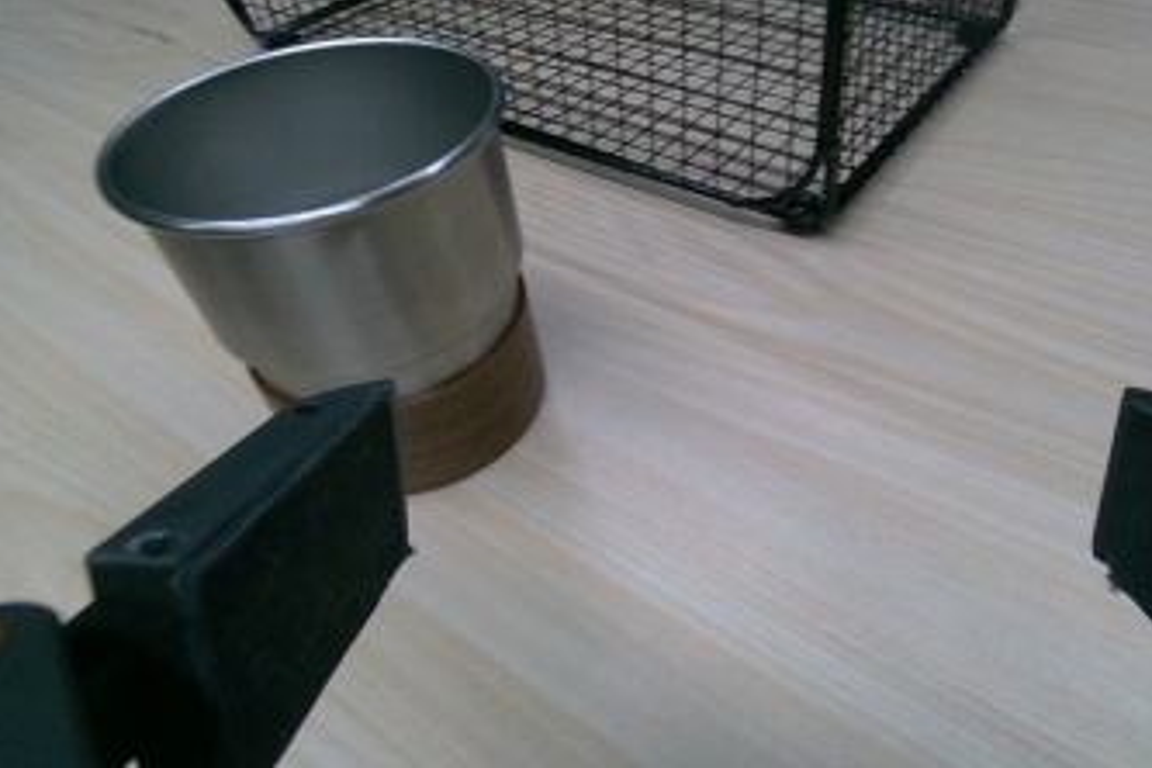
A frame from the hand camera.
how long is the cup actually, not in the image 4.3 inches
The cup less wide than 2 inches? no
